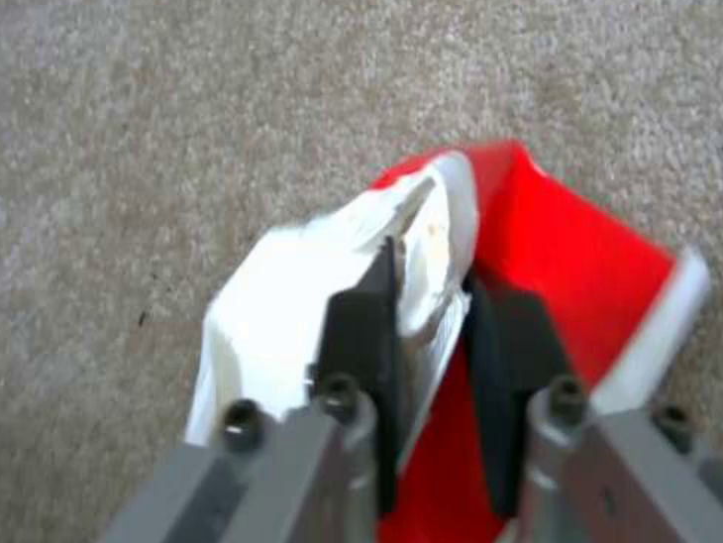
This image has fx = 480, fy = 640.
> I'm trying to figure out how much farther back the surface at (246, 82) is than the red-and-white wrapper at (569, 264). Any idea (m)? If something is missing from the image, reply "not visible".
0.069 m
